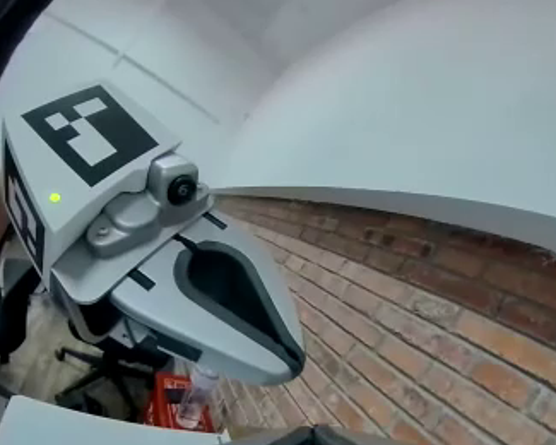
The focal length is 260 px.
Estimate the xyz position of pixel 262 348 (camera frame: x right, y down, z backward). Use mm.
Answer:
(-9, 64, -123)

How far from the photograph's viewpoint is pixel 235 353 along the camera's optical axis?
0.380 feet

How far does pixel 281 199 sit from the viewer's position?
1445 millimetres

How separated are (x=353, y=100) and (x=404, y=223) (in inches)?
25.82

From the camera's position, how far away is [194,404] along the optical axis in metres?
0.753

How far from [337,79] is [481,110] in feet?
3.545

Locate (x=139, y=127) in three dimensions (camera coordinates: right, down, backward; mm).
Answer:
(-81, -58, -150)

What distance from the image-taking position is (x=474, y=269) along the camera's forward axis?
1.457 feet

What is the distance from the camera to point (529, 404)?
8.84 inches

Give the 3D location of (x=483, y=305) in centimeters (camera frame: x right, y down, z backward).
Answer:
(39.3, 13.7, -38.8)

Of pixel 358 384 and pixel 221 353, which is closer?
pixel 221 353

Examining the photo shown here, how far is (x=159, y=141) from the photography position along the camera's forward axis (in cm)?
15.3

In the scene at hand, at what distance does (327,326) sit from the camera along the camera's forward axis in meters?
0.673

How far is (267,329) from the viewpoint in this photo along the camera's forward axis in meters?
0.137

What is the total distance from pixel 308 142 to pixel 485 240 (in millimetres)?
852

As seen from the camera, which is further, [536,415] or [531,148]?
[531,148]

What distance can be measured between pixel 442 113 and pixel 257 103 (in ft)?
10.213

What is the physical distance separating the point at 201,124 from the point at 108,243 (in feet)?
11.006

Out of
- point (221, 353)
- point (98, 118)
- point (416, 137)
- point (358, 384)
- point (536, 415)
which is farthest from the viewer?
point (416, 137)

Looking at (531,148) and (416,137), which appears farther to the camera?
(416,137)

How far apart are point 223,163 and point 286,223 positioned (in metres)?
1.758

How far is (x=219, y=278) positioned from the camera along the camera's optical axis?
0.526 feet

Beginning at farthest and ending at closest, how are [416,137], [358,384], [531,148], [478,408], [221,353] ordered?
[416,137] → [358,384] → [531,148] → [478,408] → [221,353]
